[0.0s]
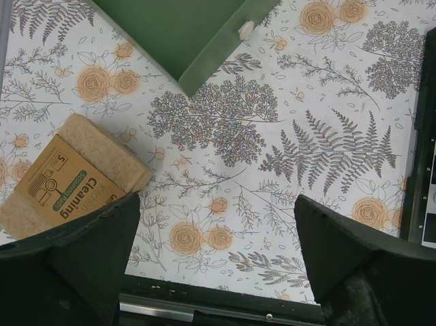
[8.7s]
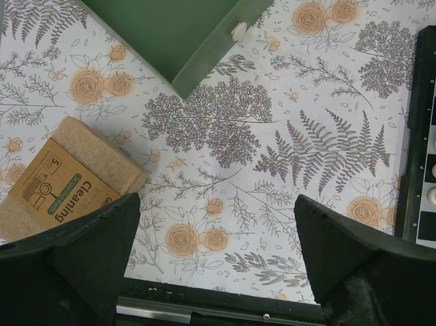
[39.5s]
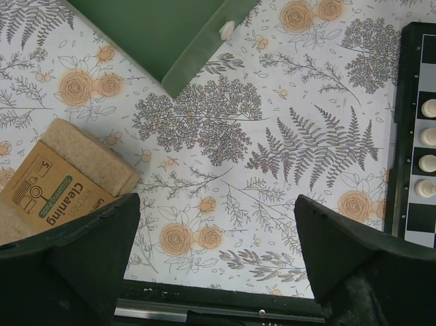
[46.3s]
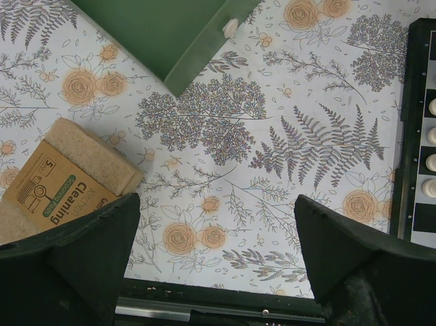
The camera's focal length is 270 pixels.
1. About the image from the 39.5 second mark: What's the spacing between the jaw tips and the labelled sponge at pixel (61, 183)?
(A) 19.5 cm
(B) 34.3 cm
A
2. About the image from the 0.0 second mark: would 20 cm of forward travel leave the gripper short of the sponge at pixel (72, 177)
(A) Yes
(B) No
B
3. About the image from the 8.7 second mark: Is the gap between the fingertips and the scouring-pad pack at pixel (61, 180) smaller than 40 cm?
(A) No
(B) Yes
B
